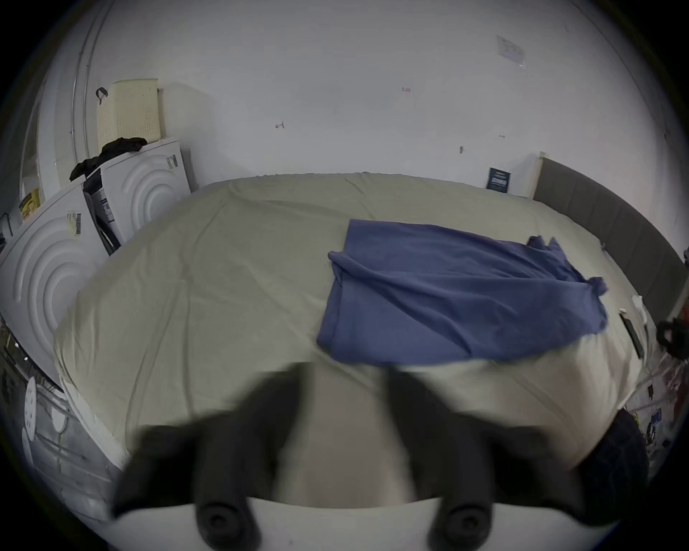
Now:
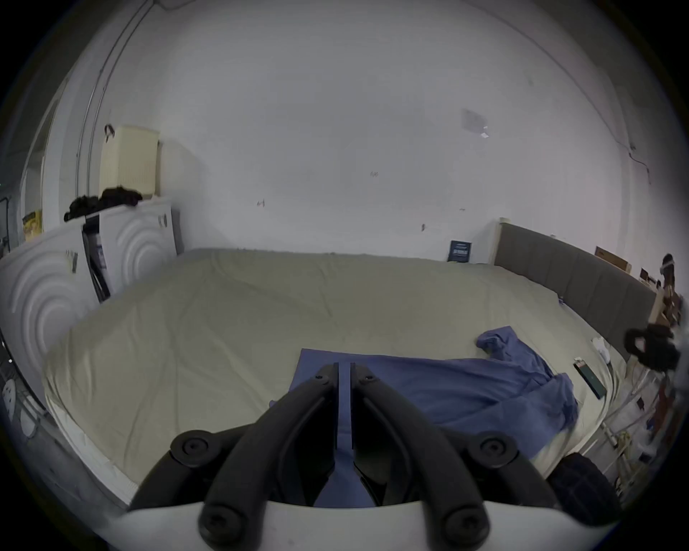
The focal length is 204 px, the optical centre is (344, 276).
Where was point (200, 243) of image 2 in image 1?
[215, 177]
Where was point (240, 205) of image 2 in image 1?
[257, 131]
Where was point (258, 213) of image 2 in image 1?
[277, 136]
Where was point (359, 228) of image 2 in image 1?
[391, 147]
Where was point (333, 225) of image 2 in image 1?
[362, 143]
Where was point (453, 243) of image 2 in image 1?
[492, 171]
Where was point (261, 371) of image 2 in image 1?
[296, 285]
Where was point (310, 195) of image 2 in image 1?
[335, 113]
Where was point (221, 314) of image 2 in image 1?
[242, 231]
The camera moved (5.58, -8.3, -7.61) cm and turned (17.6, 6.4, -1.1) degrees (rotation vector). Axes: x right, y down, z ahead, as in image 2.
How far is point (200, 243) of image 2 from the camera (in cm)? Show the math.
In image 1: (215, 177)
Lens distortion: too large to triangulate
Depth by eye ≈ 114.0 cm
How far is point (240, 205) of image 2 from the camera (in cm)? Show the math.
In image 1: (257, 131)
Lens distortion: too large to triangulate
Depth by eye ≈ 107.7 cm
